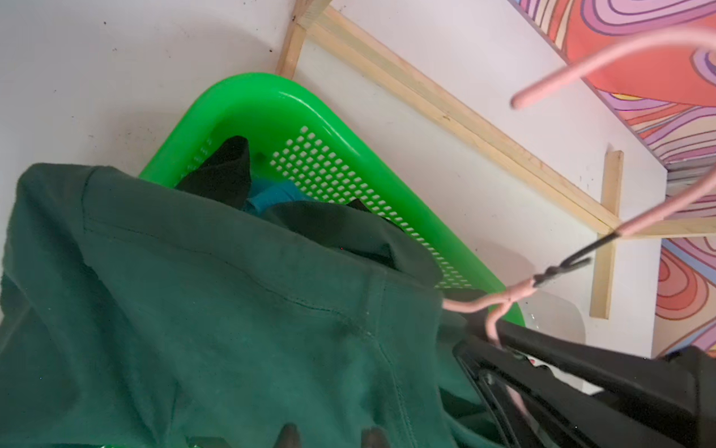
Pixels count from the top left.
For this image, is the black t-shirt at (218, 175) less than 60 cm away from the camera? (yes/no)
Yes.

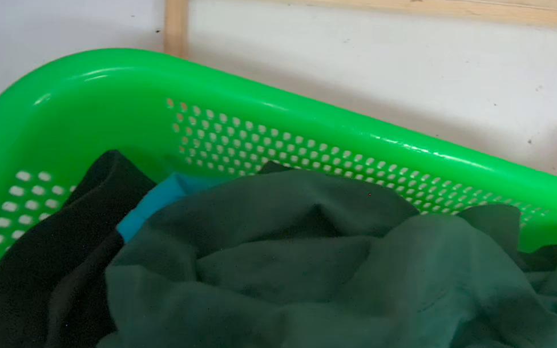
For this image, is the turquoise shirt at (149, 205) less than 50 cm away from the camera? (yes/no)
Yes.

